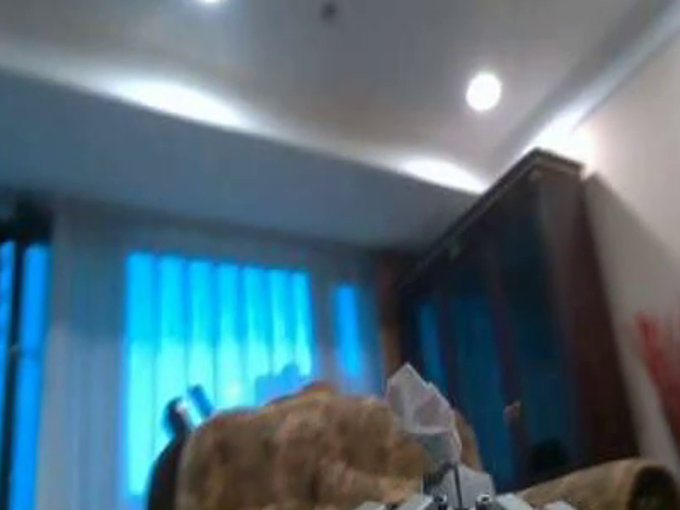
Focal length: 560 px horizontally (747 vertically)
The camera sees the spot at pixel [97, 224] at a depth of 3.54 meters.
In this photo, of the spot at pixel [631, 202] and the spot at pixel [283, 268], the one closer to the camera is the spot at pixel [631, 202].
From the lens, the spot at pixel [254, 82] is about 3.13 meters away.
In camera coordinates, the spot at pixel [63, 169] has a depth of 3.23 meters.
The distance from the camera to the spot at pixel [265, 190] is 3.54 meters.
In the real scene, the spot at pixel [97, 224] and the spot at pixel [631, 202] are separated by 3.08 meters, point to point.
